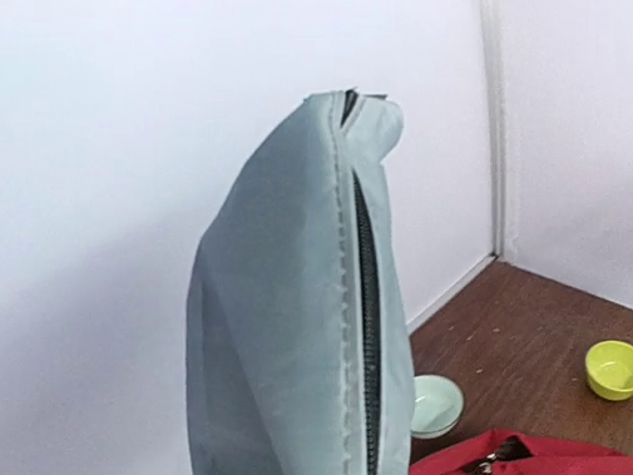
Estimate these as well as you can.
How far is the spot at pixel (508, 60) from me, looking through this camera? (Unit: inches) 30.8 inches
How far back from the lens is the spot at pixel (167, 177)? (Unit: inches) 18.2 inches
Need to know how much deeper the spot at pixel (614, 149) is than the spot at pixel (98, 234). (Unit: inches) 9.7 inches
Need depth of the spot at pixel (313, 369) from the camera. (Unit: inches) 3.1 inches
